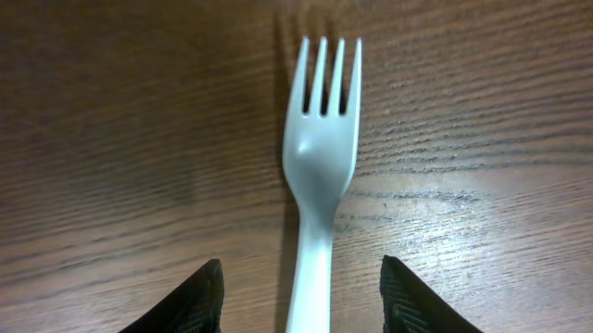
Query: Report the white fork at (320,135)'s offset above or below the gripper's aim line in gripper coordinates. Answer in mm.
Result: up 37 millimeters
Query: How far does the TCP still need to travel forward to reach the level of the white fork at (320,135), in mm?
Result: about 28 millimeters
